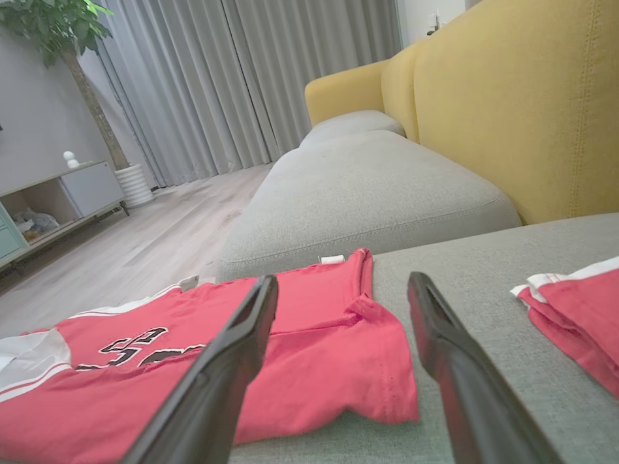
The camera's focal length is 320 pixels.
- the camera and point (x=126, y=224) more than 1.2 metres apart? Return a boolean.
- true
- At what distance from the camera does the garment located at (x=311, y=363) appear?
- ~0.20 metres
- Next, the distance between the garment located at (x=311, y=363) and point (x=126, y=224).
- ~2.90 metres
- Farther one, point (x=271, y=138) or point (x=494, y=344)?
- point (x=271, y=138)
